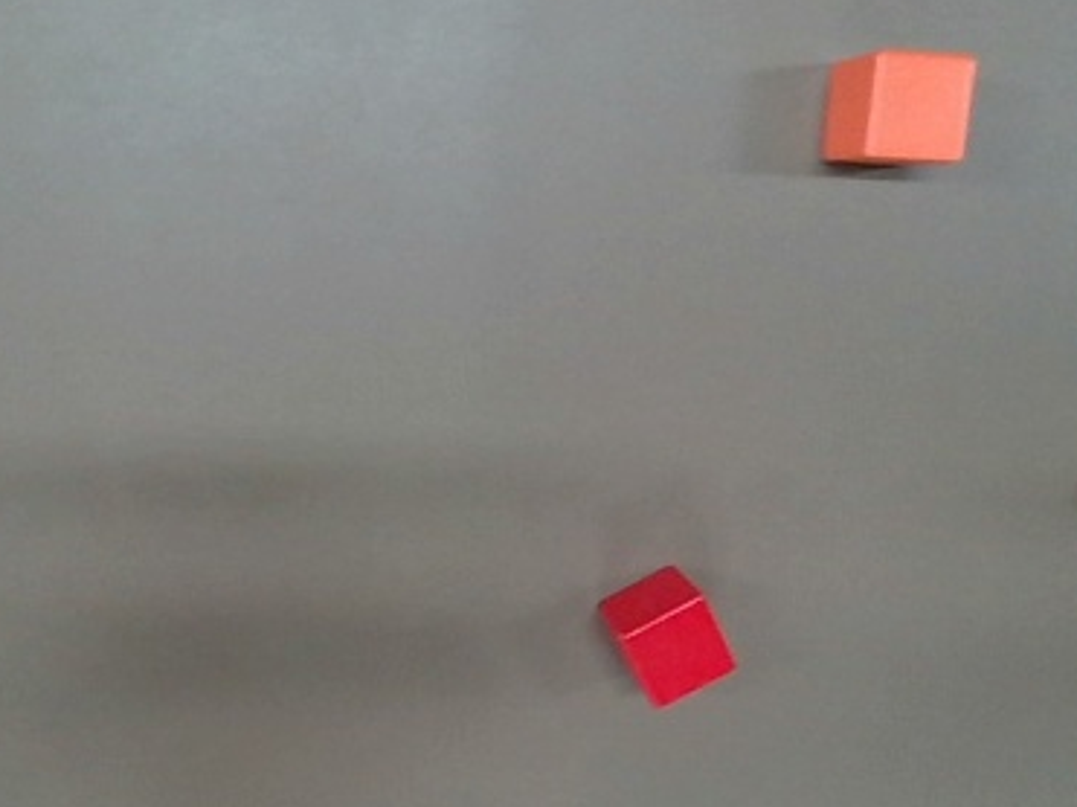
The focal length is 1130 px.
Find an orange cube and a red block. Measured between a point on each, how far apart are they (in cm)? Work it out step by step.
Orange cube: at (895, 100), depth: about 52.7 cm
Red block: at (663, 622), depth: about 58.0 cm
Offset across the image: about 27.2 cm
Depth offset = 58.0 - 52.7 = 5.3 cm
Distance = sqrt(offset across the image^2 + depth offset^2) = sqrt(27.2^2 + 5.3^2) = 27.7 cm
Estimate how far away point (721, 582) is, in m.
0.627
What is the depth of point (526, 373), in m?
0.590
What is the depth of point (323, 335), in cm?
57.6
